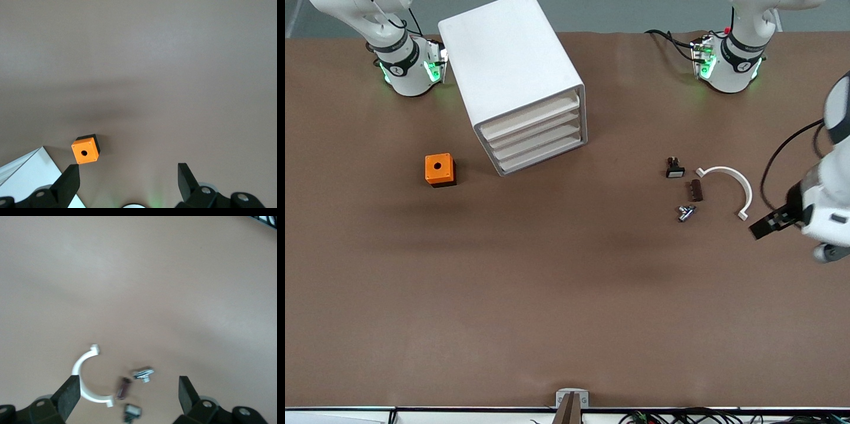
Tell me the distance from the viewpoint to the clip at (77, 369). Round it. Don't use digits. fifty centimetres
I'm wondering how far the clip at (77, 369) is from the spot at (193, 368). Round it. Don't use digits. thirty-five centimetres
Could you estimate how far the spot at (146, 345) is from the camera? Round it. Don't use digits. fifty centimetres
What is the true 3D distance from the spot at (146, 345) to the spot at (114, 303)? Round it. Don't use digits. sixteen centimetres
